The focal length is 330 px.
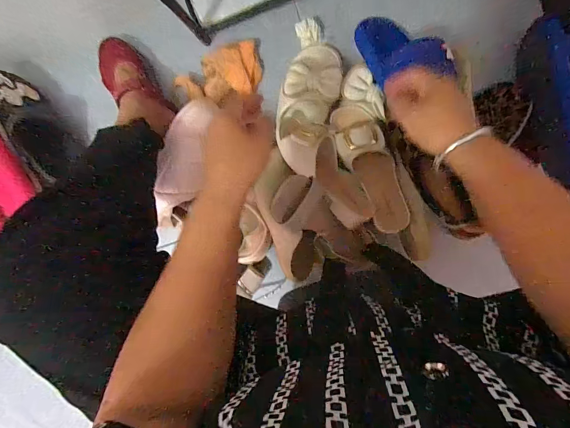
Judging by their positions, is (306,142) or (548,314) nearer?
(548,314)

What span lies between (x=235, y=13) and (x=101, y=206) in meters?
0.41

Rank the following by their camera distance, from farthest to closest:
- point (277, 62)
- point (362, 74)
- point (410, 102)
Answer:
point (277, 62) → point (362, 74) → point (410, 102)

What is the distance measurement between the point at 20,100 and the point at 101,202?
31.5cm

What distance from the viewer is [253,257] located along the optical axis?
0.66 metres

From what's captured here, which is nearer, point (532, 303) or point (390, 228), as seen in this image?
point (532, 303)

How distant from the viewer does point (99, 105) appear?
2.516 ft

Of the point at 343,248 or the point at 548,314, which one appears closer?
the point at 548,314

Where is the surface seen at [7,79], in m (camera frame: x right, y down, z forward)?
(-0.516, -0.250, 0.605)

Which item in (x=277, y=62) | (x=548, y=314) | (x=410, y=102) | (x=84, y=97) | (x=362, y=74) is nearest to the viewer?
(x=548, y=314)

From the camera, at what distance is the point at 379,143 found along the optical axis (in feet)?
1.70

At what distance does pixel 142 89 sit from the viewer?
56.9 cm

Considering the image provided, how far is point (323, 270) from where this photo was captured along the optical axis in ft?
1.85

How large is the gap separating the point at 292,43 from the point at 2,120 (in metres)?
0.55

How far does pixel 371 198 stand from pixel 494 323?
11.67 inches

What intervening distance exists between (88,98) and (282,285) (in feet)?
2.02

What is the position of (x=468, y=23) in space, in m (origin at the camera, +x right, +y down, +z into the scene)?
(0.343, -0.355, 0.607)

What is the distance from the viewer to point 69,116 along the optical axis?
71.5cm

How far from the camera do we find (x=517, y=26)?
0.58m

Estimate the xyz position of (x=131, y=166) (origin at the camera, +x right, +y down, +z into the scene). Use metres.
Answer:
(-0.246, -0.076, 0.521)

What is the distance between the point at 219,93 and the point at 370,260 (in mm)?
411

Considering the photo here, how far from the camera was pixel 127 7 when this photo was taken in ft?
2.60

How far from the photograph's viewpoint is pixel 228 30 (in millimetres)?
600
